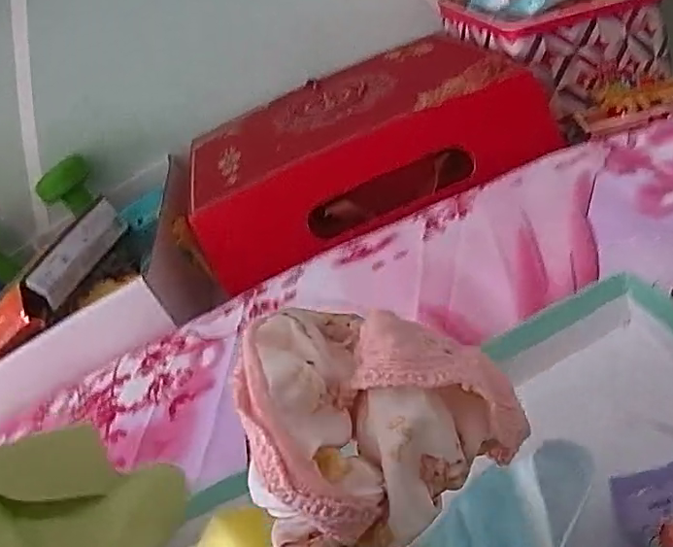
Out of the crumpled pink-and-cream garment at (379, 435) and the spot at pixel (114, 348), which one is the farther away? That would be the spot at pixel (114, 348).
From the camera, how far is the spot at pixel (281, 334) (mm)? Roughly 121 millimeters from the viewpoint.
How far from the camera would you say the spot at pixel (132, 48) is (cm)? The spot at pixel (132, 48) sits about 67 centimeters away.
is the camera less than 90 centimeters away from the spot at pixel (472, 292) Yes
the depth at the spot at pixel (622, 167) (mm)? It's 381 millimeters away.
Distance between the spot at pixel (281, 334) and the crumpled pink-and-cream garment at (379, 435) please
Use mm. Best guess: 29 millimeters.
